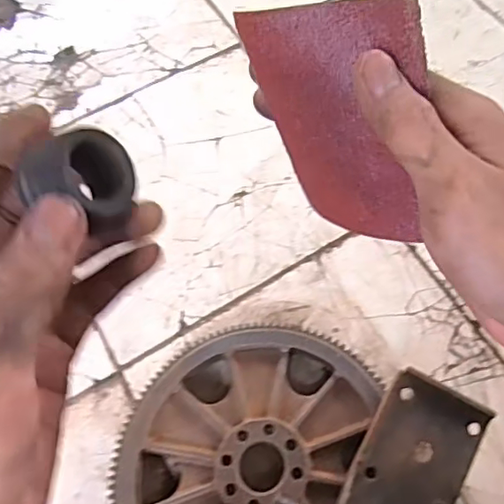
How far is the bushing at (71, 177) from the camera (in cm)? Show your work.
Endpoints: (15, 179), (136, 179)
Actual span ≈ 3.8 cm
Span in pixels = 136 − 15 = 121 px
Focal length ≈ 590 px
Distance = focal length × actual span / span in pixels = 590 × 3.8 / 121 = 18.5 cm
